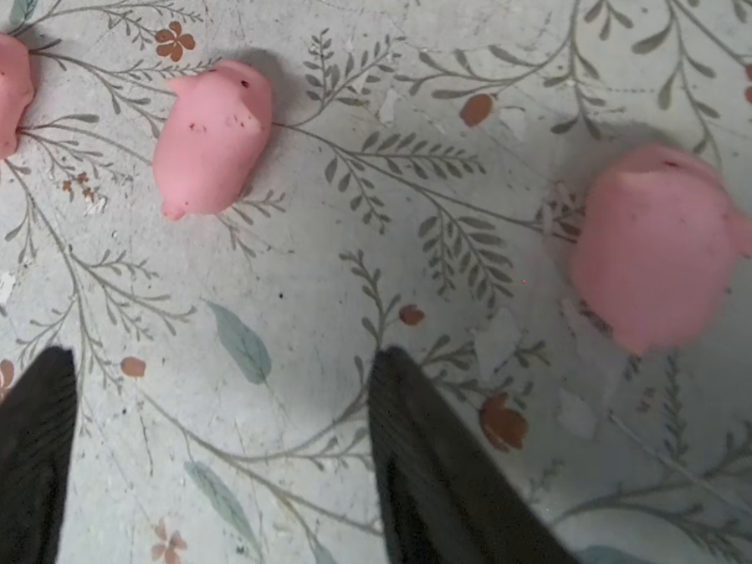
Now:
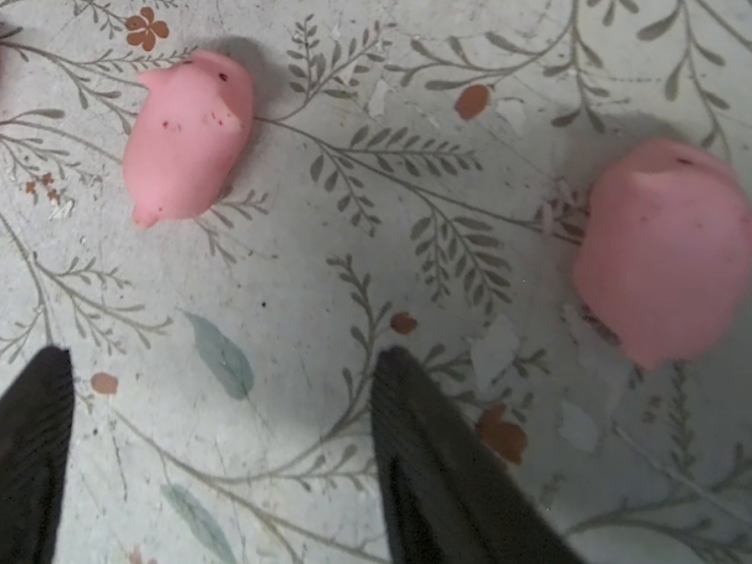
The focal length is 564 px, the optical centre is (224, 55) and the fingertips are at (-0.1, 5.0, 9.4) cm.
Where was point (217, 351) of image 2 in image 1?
[237, 338]
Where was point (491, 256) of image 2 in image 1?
[494, 253]
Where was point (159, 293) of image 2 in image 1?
[184, 284]
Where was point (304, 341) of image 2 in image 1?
[318, 330]
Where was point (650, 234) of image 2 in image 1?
[638, 231]
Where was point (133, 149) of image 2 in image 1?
[162, 150]
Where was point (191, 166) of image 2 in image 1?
[216, 166]
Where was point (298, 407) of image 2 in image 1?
[312, 392]
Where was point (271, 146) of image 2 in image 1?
[289, 149]
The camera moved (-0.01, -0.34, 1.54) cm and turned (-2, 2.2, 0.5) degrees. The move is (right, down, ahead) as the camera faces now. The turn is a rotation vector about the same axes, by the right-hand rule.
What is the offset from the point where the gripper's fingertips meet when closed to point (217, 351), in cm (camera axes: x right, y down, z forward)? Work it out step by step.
Same point in image 1: (237, 338)
Lens distortion: small
With the camera's turn undone = (237, 338) rotated by (2, -2.2, -0.5) degrees = (218, 314)
Shift in y = 314 - 351 = -37 px
Pixels from centre = 314 - 55 = 259 px
Depth = (focal length × move down - pixels from centre × move ahead) / shift = (564 × (-0.34) - 259 × 1.54) / (-37) = (-191.76 - 398.86) / (-37) = -590.62 / (-37) = 16.0 cm
Right of the camera ≈ -0.2 cm
Down from the camera ≈ 7.9 cm
From the fingertips = (right, down, depth) - fingertips = (-0.2, 7.9, 16.0) - (-0.1, 5.0, 9.4) = (-0.1, 2.9, 6.6) cm
Would the fingertips close on that exact spot? no
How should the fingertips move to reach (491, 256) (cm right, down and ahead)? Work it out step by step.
Same point in image 1: (494, 253)
Lens distortion: small
With the camera's turn undone = (494, 253) rotated by (2, -2.2, -0.5) degrees = (467, 226)
Shift in y = 226 - 256 = -30 px
Pixels from centre = 226 - 55 = 171 px
Depth = (focal length × move down - pixels from centre × move ahead) / shift = (564 × (-0.34) - 171 × 1.54) / (-30) = (-191.76 - 263.34) / (-30) = -455.1 / (-30) = 15.2 cm
Right of the camera ≈ 7.2 cm
Down from the camera ≈ 5.1 cm
From the fingertips = (right, down, depth) - fingertips = (7.2, 5.1, 15.2) - (-0.1, 5.0, 9.4) = (7.3, 0.1, 5.8) cm
Would the fingertips close on that exact spot? no
